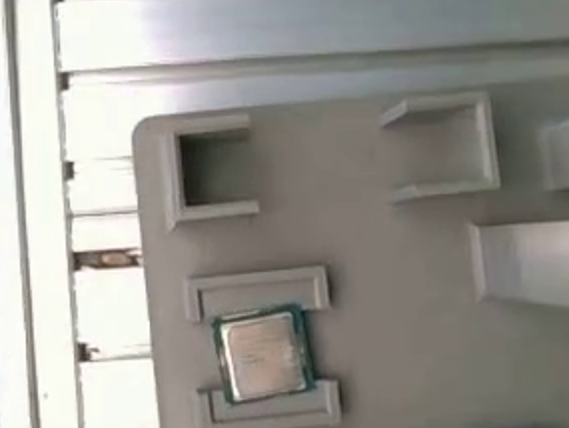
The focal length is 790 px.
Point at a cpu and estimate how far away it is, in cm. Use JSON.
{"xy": [262, 355], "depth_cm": 32.6}
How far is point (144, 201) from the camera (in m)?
0.342
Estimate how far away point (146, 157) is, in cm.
34.2
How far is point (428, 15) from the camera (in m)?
0.351
